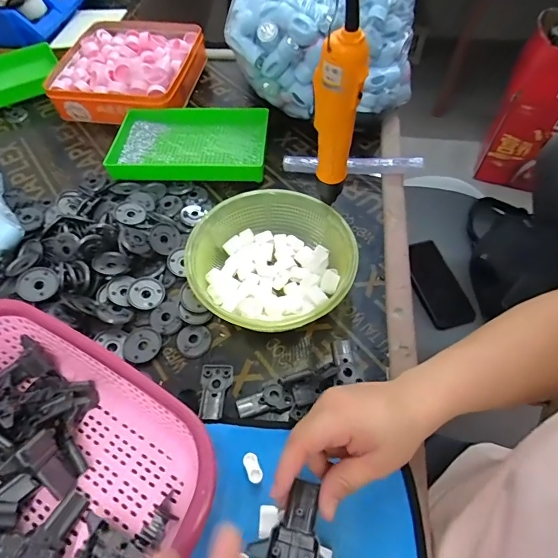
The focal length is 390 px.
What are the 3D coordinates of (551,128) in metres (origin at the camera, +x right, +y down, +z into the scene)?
(0.891, -0.495, 1.267)

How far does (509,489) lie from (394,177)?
16.37 inches

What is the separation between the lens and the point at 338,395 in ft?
0.984

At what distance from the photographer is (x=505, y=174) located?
1455mm

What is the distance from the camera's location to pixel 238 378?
428 mm

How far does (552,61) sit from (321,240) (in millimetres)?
1144

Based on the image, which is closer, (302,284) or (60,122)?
(302,284)

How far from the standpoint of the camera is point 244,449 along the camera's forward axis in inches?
15.06

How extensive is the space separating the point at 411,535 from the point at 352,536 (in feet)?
0.161

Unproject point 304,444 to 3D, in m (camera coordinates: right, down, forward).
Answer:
(0.018, 0.113, 0.276)

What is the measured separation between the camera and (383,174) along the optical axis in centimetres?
58.6

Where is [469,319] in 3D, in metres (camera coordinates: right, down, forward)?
(0.322, 0.068, 0.673)

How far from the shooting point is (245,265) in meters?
0.483

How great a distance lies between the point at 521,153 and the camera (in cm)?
136.9

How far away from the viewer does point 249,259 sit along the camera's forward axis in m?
0.487

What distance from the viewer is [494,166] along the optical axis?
4.792 ft

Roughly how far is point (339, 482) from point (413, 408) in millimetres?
81

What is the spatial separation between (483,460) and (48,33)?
113.9cm

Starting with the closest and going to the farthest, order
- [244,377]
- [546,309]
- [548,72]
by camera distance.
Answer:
1. [546,309]
2. [244,377]
3. [548,72]

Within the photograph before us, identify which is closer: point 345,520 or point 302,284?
point 345,520

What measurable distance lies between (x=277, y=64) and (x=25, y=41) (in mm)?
649

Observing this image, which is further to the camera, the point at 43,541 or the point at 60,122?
the point at 60,122

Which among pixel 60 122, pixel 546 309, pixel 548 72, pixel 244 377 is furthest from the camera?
pixel 548 72
